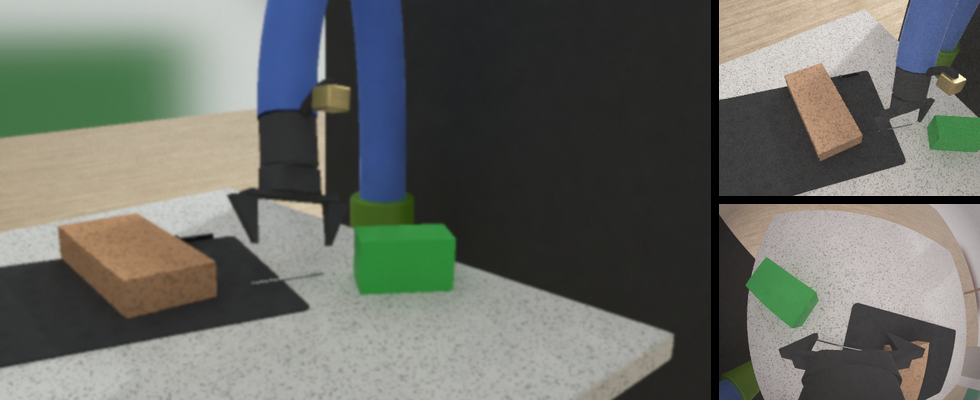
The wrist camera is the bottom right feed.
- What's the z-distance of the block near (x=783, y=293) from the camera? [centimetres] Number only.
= 11.6
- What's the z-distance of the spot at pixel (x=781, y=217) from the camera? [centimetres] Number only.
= 19.1
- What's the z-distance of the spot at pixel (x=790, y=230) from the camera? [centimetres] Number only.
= 19.1
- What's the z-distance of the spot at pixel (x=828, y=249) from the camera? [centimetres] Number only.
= 20.2
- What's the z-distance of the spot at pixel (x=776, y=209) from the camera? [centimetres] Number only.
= 86.9
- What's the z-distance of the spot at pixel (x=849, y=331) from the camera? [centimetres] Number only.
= 18.1
